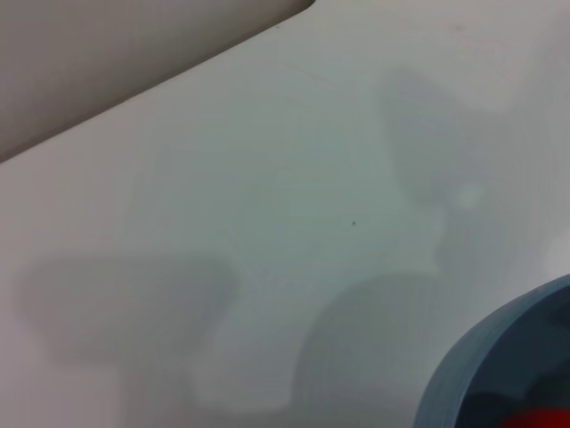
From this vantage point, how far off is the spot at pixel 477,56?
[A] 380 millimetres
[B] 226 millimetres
A
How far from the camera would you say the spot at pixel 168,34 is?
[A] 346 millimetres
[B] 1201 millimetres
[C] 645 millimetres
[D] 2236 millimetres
A
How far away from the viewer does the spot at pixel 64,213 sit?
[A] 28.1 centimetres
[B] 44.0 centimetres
A
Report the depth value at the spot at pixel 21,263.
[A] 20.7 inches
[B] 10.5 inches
B
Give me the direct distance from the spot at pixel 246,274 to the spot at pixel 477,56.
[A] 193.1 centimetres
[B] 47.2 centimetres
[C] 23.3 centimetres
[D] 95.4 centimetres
C
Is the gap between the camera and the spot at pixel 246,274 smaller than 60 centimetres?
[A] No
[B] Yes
B
